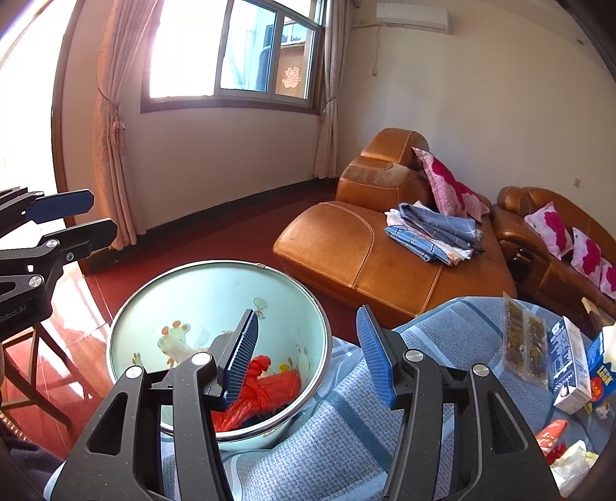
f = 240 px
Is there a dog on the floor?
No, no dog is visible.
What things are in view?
Brown leather sofas, pink and white pillows, folded clothes, a round bin, a red plastic bag, a blue cloth, boxes, packets, curtains, a window, an air conditioner, black grippers
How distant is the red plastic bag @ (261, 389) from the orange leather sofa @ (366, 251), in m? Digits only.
0.66
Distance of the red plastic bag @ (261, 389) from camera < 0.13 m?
No.
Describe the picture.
Black grippers with blue pads reach over a blue cloth and a round bin holding a red plastic bag, in a living room with brown leather sofas, pink and white pillows and folded clothes.
